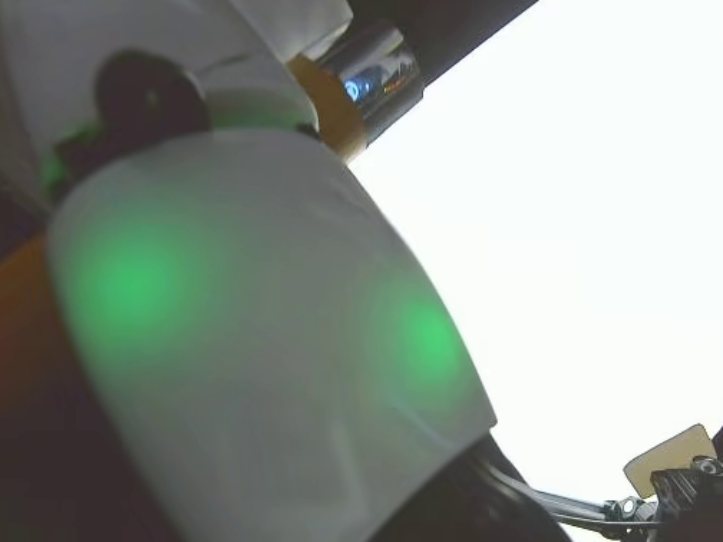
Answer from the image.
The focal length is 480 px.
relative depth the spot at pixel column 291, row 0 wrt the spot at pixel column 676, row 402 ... -20.3 centimetres
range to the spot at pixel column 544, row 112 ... 34.1 centimetres
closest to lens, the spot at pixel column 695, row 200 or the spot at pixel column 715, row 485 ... the spot at pixel column 715, row 485
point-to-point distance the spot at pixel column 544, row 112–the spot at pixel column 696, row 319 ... 32.7 centimetres
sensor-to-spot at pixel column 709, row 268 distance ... 48.5 centimetres
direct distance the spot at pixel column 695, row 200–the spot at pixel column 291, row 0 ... 41.7 centimetres
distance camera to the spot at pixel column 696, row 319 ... 48.6 centimetres
